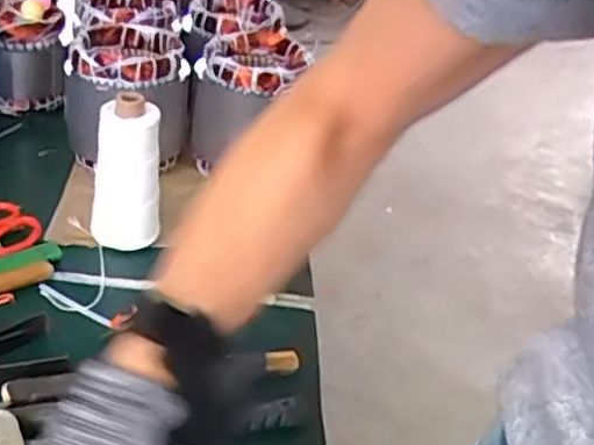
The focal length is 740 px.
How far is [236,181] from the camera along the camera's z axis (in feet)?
1.25

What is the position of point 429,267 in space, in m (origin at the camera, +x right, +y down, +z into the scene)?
(0.361, 0.130, 2.192)

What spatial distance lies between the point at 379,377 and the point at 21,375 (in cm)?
115.8

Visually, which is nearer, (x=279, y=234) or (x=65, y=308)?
(x=279, y=234)

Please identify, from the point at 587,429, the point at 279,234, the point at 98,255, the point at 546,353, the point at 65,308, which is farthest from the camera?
the point at 98,255

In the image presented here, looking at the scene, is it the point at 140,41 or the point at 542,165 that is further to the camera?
the point at 542,165

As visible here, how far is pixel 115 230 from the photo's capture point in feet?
2.64

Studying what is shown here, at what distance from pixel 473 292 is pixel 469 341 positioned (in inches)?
6.51

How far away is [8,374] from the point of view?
1.965 feet

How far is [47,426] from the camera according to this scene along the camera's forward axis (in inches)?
21.76

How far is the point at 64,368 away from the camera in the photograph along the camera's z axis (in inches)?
23.90

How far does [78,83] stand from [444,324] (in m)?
1.45

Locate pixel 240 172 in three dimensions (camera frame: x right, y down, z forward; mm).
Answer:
(-30, -26, 385)

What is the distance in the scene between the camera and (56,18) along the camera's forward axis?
1.00 meters

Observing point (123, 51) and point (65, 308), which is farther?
point (123, 51)

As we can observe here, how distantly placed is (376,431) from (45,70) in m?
0.97

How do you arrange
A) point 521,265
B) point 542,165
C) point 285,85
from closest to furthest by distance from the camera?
point 285,85
point 521,265
point 542,165

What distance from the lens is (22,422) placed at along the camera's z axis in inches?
21.61

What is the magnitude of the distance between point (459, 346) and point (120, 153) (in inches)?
58.13

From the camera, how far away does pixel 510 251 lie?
2274 mm

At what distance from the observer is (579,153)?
271.7cm

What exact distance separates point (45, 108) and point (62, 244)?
33.8 cm

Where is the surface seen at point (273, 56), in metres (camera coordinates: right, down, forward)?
(-0.034, -0.217, 0.990)
